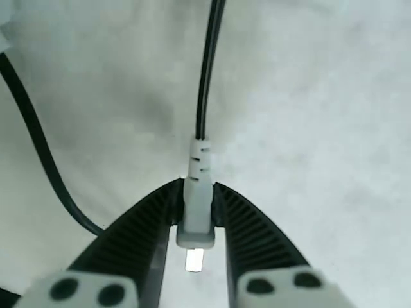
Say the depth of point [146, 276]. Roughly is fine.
About 82 mm
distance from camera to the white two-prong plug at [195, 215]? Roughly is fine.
About 119 mm
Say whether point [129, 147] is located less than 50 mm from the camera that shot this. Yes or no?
No
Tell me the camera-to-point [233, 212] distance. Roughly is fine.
About 109 mm
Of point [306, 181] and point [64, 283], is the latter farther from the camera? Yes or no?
No
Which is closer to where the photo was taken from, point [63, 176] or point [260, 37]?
Point [260, 37]
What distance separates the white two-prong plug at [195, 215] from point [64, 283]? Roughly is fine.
About 55 mm
